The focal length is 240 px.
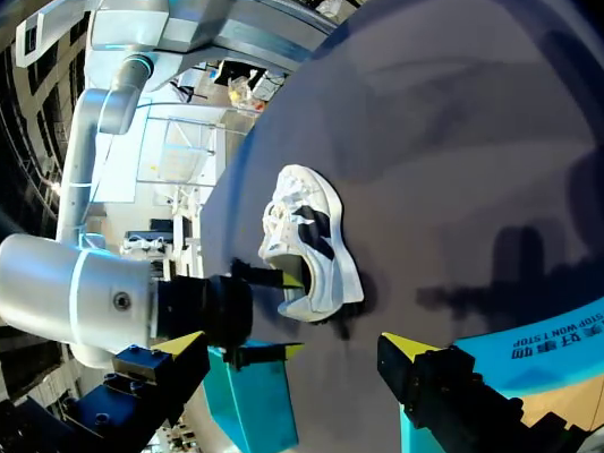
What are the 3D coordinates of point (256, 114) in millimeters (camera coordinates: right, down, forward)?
(-490, -1252, 2435)

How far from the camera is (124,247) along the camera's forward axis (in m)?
3.286

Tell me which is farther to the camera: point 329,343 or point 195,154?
point 195,154

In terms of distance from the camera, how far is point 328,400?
1.236ft

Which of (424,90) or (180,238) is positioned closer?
(424,90)

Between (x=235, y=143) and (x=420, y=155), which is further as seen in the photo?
(x=235, y=143)

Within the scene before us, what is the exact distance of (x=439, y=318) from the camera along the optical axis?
0.246m

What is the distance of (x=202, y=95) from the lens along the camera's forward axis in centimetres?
270.6

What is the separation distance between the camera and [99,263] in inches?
6.13

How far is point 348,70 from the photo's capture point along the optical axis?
39.2cm

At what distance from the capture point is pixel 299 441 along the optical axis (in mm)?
427

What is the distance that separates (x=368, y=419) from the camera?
0.295m

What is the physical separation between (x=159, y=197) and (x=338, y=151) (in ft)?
15.691

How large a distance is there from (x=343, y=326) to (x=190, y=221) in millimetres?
4292

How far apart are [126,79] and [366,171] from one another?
70.0 centimetres

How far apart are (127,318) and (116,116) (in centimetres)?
54.6

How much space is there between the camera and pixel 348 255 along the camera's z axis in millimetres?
365

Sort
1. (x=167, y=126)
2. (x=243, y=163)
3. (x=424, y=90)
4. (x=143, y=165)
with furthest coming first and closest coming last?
(x=143, y=165) > (x=167, y=126) > (x=243, y=163) > (x=424, y=90)

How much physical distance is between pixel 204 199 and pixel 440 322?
11.926ft

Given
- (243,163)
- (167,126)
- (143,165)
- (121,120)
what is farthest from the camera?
(143,165)

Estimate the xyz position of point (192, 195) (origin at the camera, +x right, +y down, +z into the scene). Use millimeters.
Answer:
(-1994, -599, 4032)

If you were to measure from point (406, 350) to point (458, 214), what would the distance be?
225 millimetres

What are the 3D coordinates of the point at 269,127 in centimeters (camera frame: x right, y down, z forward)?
(-8.9, -27.8, 62.4)
